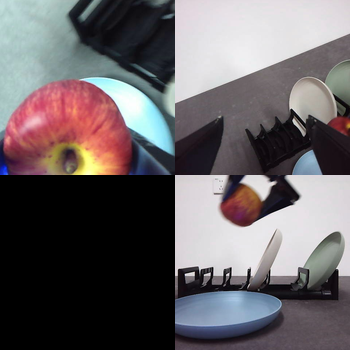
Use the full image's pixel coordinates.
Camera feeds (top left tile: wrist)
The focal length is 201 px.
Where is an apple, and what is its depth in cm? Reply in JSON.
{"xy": [68, 139], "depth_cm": 9.4}
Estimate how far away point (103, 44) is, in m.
0.327
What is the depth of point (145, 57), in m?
0.313
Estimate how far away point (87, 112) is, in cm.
9.3
